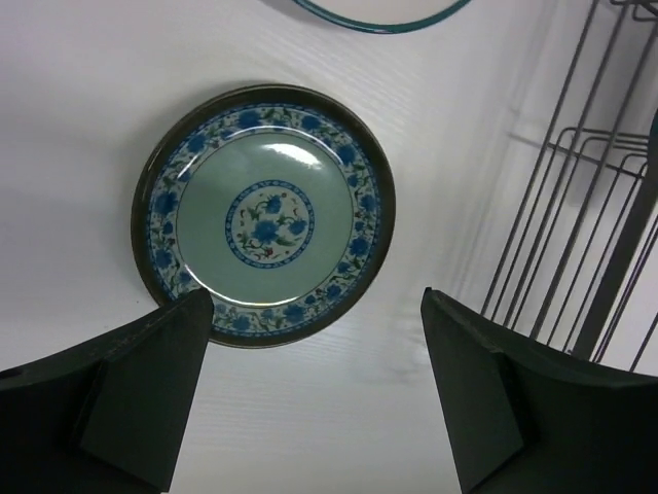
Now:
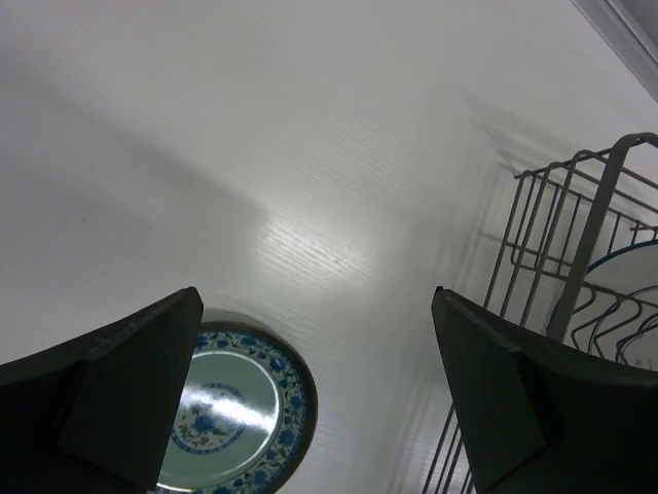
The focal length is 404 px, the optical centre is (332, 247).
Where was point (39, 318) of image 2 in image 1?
[34, 82]
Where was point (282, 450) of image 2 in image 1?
[355, 261]
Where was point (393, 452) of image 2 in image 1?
[465, 265]
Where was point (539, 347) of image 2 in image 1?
on the gripper
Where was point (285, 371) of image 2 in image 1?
[355, 162]
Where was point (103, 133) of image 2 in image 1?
out of view
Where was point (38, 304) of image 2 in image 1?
[27, 59]
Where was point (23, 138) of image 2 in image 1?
out of view
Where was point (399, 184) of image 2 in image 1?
out of view
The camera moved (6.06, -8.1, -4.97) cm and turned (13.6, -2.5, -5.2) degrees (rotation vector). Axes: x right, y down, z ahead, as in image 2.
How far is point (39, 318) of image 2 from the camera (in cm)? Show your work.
Same point in image 1: (34, 82)
Lens distortion: small
Without the rotation = (34, 82) rotated by (-13.6, 2.5, 5.2) degrees = (90, 166)
Disparity in y = 166 - 318 = -152 px
Pixels from centre = 166 - 247 = -81 px
Depth = (focal length * move down - pixels from centre * move ahead) / disparity = (404 * (-8.1) - (-81) * (-4.97)) / (-152) = (-3272.4 - 402.57) / (-152) = -3674.97 / (-152) = 24.2 cm
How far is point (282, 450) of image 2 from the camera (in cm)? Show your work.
Same point in image 1: (355, 261)
Lens distortion: small
Without the rotation = (355, 261) rotated by (-13.6, 2.5, 5.2) degrees = (368, 363)
Disparity in y = 363 - 450 = -87 px
Pixels from centre = 363 - 247 = 116 px
Depth = (focal length * move down - pixels from centre * move ahead) / disparity = (404 * (-8.1) - 116 * (-4.97)) / (-87) = (-3272.4 - (-576.52)) / (-87) = -2695.88 / (-87) = 31.0 cm
